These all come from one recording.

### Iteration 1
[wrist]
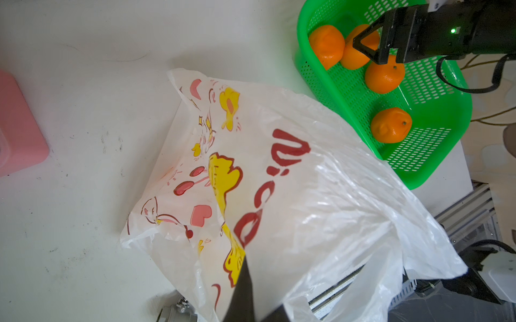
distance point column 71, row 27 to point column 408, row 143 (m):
0.689

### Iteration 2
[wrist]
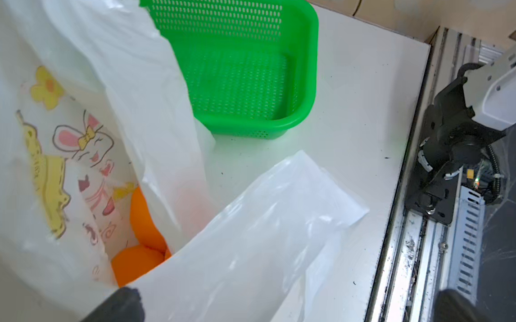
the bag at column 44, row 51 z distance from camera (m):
0.201
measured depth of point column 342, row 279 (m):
0.417

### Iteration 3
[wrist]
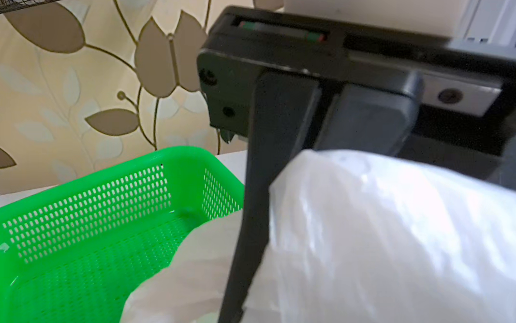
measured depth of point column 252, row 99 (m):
0.112
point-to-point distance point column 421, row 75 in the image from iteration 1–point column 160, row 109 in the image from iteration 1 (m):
0.551
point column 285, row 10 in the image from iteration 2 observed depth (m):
0.522
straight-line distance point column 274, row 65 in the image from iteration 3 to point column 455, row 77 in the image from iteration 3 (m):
0.052
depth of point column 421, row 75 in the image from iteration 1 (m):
0.400
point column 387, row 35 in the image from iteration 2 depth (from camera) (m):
0.595
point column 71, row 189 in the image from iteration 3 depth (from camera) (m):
0.417
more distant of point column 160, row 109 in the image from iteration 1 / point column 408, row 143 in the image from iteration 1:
point column 408, row 143 in the image from iteration 1
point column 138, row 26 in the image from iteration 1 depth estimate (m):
0.315
